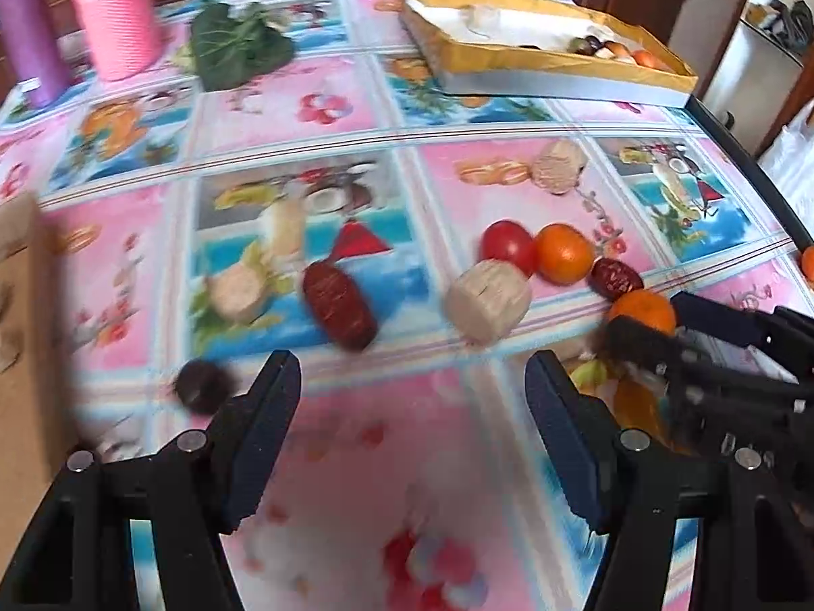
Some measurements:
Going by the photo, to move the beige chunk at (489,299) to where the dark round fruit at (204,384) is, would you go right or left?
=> Left.
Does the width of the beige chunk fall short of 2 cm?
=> No.
